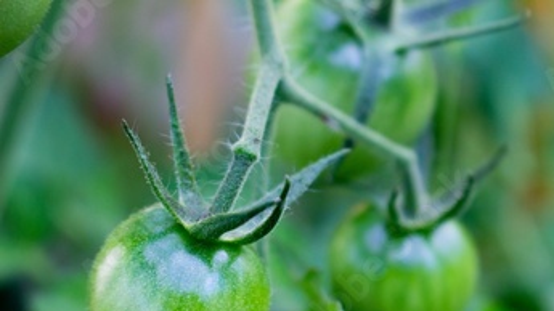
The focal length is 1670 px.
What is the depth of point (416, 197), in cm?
33.5
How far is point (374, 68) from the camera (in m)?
0.33
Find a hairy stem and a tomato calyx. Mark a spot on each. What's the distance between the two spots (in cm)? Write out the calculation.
Hairy stem: pixel (249, 137), depth ≈ 26.7 cm
Tomato calyx: pixel (228, 189), depth ≈ 26.6 cm
Gap across the image ≈ 0.9 cm
Depth gap = 26.7 − 26.6 = 0.1 cm
Straight-line distance = √(gap across the image² + depth gap²) = √(0.9² + 0.1²) = 0.9 cm
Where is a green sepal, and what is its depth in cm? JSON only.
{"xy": [183, 159], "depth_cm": 26.8}
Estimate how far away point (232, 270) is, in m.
0.27
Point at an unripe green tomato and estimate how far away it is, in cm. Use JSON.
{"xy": [175, 303], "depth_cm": 26.8}
